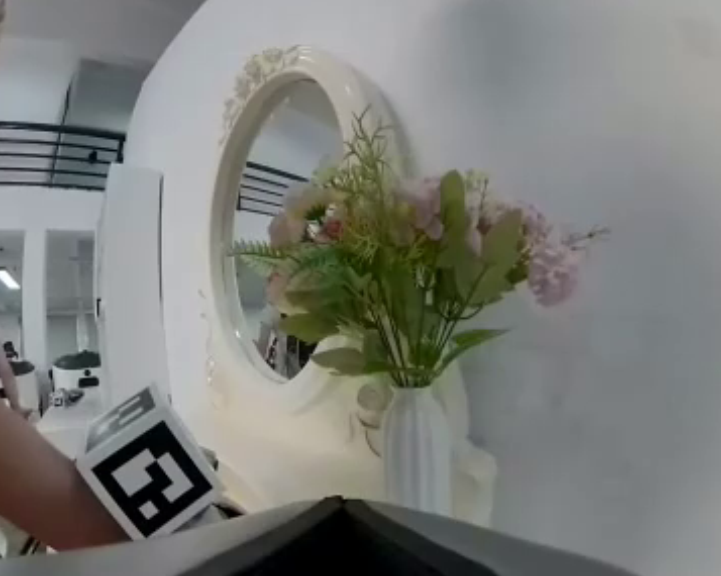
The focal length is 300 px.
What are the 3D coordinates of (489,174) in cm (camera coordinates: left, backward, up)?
(-12.7, -29.5, 11.5)

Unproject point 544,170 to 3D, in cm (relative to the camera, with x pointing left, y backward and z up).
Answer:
(-16.7, -26.3, 11.3)

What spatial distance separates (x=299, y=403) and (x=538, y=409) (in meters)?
0.305

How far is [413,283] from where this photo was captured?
220 millimetres

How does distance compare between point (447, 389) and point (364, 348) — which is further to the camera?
point (447, 389)

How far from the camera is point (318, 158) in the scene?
479mm

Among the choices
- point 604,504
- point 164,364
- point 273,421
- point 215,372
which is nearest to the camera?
point 604,504

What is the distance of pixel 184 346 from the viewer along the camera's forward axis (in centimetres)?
94.3

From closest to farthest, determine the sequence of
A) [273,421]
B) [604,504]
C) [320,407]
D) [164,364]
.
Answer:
[604,504], [320,407], [273,421], [164,364]

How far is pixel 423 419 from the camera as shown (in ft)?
0.724

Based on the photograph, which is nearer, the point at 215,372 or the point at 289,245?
the point at 289,245

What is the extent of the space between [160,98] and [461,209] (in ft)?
7.590

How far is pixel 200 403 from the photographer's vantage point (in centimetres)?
79.9

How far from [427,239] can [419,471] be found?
0.176 meters

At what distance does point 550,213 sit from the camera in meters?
0.258

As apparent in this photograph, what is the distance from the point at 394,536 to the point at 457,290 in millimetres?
172

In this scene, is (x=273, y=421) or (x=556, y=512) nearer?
(x=556, y=512)

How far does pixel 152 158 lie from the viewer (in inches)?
62.40

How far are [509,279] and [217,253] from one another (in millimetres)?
662

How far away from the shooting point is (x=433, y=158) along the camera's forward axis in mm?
337

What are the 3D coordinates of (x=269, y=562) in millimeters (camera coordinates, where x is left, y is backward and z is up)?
(22, -54, -66)

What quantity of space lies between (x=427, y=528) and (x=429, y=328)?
0.163 metres

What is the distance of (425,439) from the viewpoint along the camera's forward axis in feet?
0.714
